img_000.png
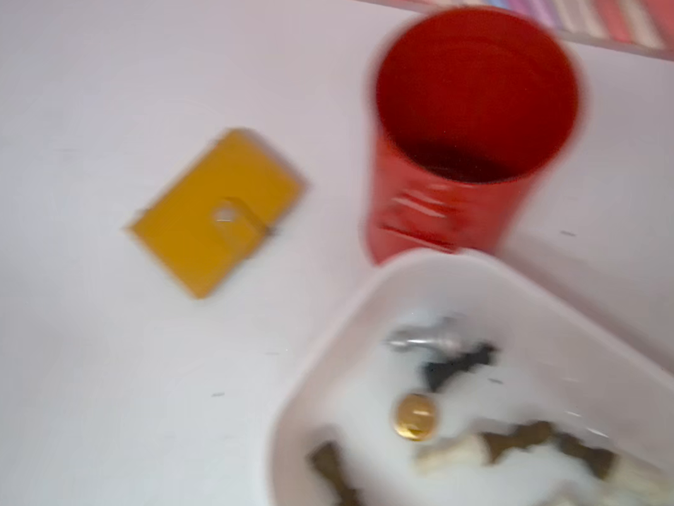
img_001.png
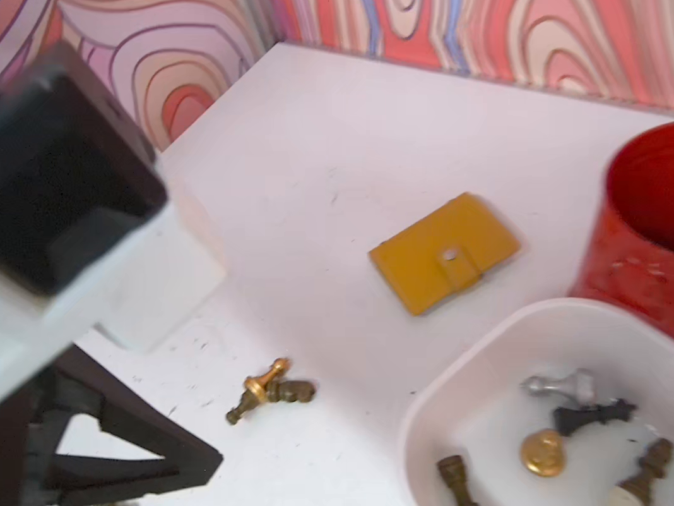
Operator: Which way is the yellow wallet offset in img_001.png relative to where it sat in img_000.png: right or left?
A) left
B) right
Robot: B)
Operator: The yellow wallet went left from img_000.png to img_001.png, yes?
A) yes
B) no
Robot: B)
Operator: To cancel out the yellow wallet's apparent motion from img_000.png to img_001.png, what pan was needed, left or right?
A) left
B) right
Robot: B)
